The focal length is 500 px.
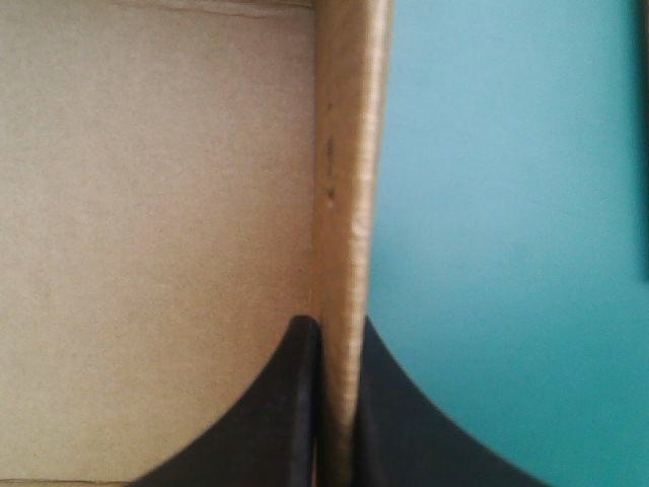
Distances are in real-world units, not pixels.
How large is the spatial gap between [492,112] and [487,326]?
0.286 ft

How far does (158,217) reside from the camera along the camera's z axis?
165 mm

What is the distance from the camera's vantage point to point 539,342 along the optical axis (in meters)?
0.212

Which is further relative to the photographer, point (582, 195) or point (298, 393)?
point (582, 195)

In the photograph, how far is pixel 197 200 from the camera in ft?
0.540

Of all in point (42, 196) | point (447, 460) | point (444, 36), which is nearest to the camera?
point (447, 460)

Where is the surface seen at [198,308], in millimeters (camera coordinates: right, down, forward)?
(-43, 30, 171)

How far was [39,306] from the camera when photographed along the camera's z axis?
0.167 m

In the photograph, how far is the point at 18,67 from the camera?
15.5 cm

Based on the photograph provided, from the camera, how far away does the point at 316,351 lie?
102mm

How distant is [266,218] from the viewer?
0.167 meters

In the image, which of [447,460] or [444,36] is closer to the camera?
[447,460]

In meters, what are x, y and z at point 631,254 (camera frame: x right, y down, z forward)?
(0.130, 0.014, 0.213)

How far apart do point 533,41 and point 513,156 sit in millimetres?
46

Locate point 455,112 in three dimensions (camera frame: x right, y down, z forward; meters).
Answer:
(0.052, -0.043, 0.198)

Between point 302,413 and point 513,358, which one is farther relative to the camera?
point 513,358

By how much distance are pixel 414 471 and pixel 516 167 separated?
16.5 centimetres

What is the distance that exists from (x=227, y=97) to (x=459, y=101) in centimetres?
9.3

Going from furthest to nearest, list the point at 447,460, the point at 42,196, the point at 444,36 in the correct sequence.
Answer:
the point at 444,36
the point at 42,196
the point at 447,460

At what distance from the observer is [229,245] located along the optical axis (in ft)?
0.550

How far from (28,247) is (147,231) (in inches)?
1.49

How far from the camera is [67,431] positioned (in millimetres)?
175
